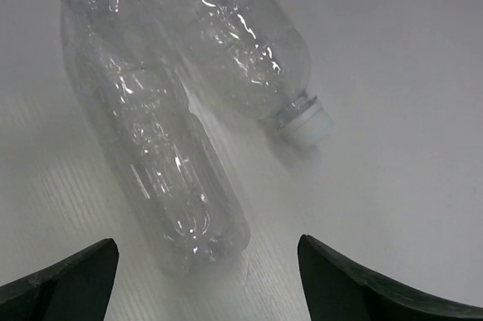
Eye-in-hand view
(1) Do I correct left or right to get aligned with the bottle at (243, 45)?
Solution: Right.
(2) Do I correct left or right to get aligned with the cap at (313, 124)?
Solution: Right.
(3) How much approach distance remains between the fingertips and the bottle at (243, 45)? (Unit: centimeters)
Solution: Roughly 11.1 centimeters.
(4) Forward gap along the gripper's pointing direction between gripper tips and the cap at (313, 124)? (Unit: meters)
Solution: Roughly 0.086 meters.
